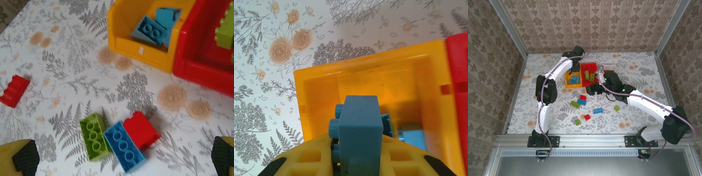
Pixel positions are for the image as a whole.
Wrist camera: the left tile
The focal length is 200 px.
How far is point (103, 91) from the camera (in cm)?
34.5
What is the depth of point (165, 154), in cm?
26.5
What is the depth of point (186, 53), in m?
0.262
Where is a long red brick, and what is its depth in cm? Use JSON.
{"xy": [15, 91], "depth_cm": 40.3}
